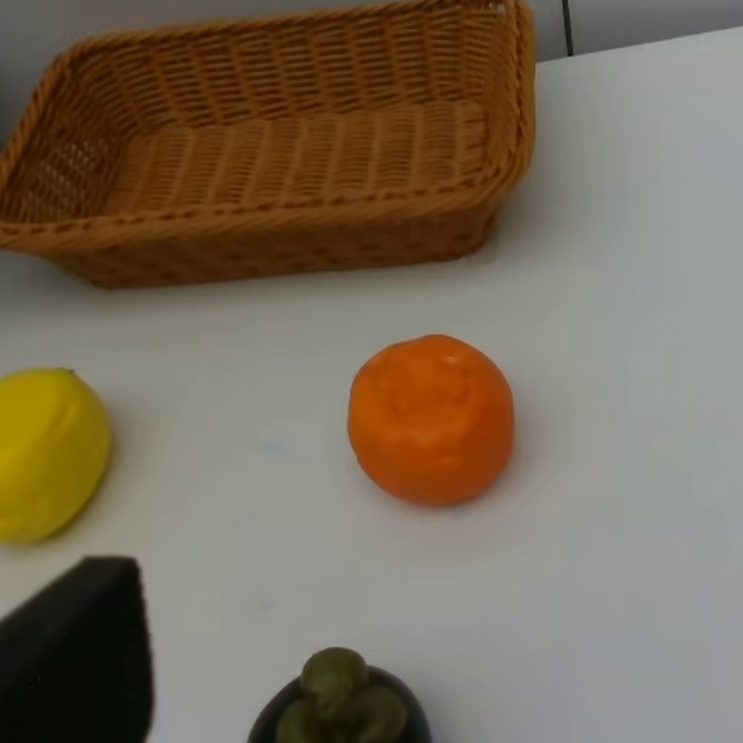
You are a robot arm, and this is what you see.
I want a half-size crop that includes the lemon. Which half do I discard, left or right?
right
If an object sitting exactly at the photo's centre swapped places with the lemon, which way would that object move, right or left?
left
